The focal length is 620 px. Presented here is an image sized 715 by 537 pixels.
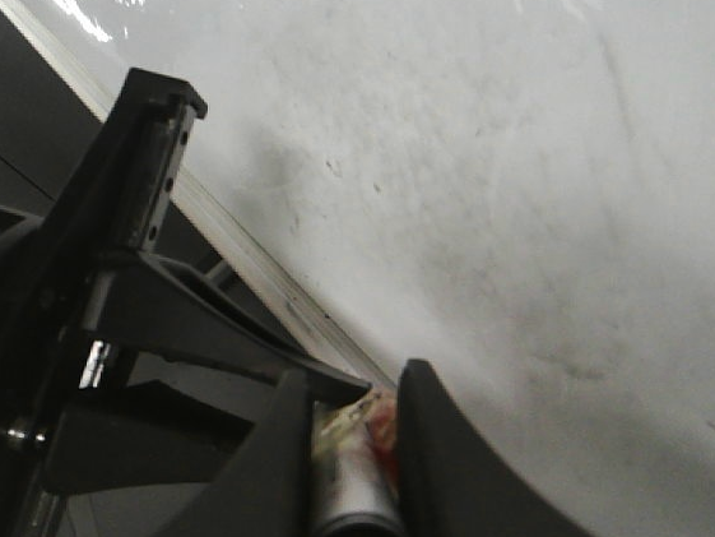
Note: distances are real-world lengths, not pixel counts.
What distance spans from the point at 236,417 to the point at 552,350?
9.2cm

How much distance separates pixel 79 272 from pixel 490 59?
0.13m

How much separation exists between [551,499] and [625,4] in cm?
14.2

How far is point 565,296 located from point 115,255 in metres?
0.12

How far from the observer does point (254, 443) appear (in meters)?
0.09

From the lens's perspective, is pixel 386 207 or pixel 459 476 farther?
pixel 386 207

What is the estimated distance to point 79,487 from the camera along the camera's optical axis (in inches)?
6.12

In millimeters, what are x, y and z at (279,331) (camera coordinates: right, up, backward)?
(-35, -28, -284)

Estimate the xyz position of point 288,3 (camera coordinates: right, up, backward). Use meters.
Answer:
(-0.026, 0.101, -0.234)

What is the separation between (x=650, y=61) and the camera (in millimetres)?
147

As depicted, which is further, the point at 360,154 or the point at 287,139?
the point at 287,139

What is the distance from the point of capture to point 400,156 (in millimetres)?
210

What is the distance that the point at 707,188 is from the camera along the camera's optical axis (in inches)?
5.68

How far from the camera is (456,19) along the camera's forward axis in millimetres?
182

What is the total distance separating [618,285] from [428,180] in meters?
0.07

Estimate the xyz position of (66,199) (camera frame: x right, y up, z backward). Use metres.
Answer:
(-0.076, 0.018, -0.163)

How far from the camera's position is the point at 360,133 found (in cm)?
22.1

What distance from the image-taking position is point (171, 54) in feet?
1.01

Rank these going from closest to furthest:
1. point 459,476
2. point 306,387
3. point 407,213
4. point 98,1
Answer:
point 459,476, point 306,387, point 407,213, point 98,1

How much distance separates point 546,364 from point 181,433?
104mm

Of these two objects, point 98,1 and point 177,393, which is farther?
point 98,1

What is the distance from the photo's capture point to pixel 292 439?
0.287 feet

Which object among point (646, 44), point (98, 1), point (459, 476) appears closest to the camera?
point (459, 476)
